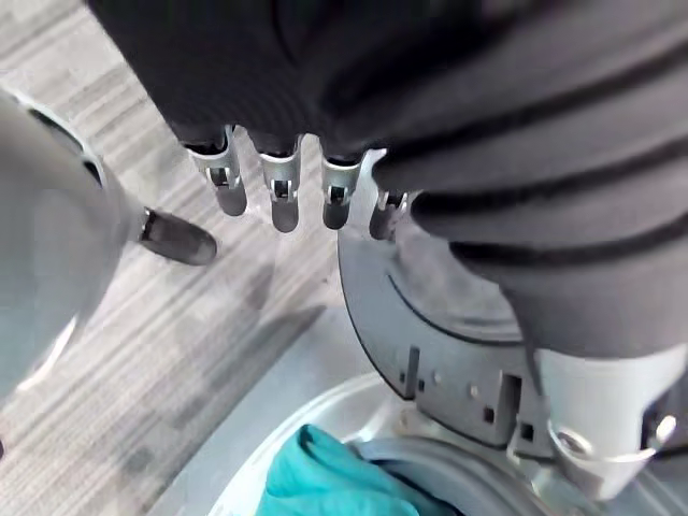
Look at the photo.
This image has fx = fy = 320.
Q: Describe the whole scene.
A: A robotic hand with dark, ribbed covering and metallic fingers fills the top and right of the view. Below it are a grey curved door-like part and a round opening with teal fabric in it. A streaked grey floor shows on the left, along with a blurry silver-grey object.
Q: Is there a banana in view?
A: No, there isn't.
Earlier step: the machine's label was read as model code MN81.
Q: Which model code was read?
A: The model code read was MN81.
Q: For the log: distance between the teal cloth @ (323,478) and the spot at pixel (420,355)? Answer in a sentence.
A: The segment joining the teal cloth @ (323,478) and the spot at pixel (420,355) has a length of 11.7 cm.
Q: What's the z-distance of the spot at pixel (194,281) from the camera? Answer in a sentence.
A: The depth of the spot at pixel (194,281) is 57.6 cm.
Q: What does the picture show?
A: A robot's wrist camera looks past a black and silver robotic hand toward an open round machine door and a teal cloth.
